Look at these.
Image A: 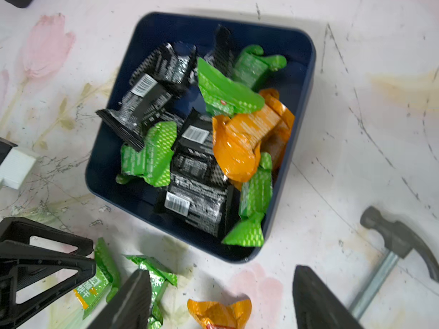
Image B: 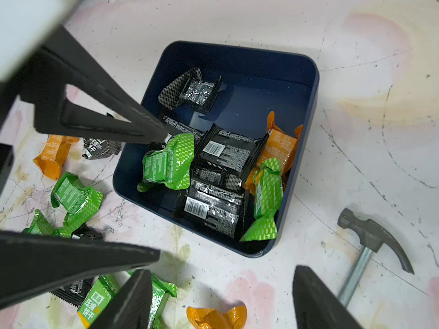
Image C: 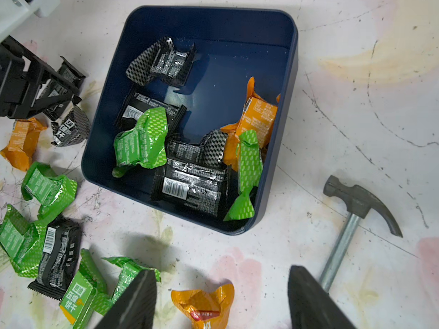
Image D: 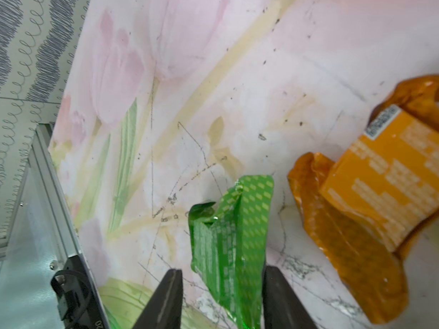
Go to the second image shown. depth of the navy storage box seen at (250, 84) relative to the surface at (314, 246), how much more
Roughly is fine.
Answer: 6 centimeters
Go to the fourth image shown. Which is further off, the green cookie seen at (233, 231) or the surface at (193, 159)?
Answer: the surface at (193, 159)
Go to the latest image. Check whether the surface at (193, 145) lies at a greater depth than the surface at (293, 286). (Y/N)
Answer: Y
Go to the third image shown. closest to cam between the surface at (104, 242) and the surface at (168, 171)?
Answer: the surface at (168, 171)
